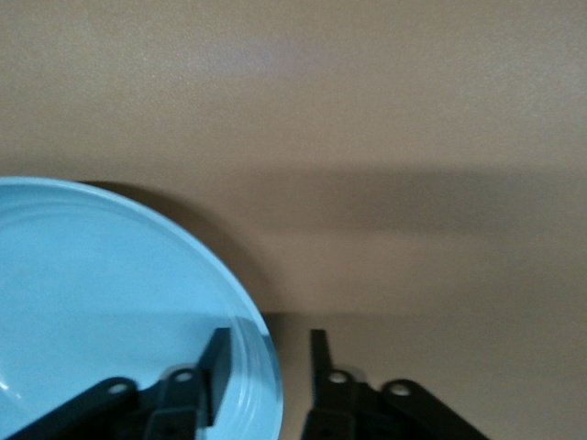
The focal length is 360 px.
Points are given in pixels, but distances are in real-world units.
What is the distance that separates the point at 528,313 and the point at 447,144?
9.7cm

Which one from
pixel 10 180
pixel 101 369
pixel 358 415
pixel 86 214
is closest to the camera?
pixel 358 415

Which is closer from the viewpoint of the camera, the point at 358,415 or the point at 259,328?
the point at 358,415

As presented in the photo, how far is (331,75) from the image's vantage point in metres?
0.149

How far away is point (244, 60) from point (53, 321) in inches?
6.11

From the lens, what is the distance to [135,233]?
0.161m

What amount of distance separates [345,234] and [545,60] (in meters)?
0.111

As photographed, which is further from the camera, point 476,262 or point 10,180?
point 476,262

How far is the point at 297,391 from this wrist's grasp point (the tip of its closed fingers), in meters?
0.041

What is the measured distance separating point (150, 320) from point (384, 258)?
0.386ft

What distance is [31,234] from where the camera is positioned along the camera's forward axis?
0.531ft

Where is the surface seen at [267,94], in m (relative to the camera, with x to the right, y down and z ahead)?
(-0.012, -0.054, 0.150)

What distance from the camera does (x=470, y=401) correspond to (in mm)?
189

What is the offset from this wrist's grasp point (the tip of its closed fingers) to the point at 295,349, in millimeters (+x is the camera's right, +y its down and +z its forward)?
(11, 6, 17)

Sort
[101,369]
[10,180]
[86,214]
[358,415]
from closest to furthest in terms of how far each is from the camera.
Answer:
[358,415] < [10,180] < [86,214] < [101,369]

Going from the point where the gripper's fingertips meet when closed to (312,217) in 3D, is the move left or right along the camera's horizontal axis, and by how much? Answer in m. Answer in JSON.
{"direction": "right", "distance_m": 0.018}

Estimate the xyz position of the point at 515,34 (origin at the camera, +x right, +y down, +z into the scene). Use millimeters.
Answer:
(90, -77, 145)

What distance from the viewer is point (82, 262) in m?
0.166

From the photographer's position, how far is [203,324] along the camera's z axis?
0.173 metres

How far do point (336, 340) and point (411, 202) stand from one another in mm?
79

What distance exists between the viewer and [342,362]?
0.183 m

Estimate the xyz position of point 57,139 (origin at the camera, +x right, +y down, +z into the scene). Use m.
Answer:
(-0.105, -0.036, 0.155)

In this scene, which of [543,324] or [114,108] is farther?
[543,324]

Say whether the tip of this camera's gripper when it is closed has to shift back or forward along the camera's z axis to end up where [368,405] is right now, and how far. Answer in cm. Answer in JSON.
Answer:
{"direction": "back", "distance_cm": 5.4}

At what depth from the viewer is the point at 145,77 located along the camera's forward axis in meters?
0.149

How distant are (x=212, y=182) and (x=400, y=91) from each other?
9.1cm

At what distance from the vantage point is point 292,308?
0.175 meters
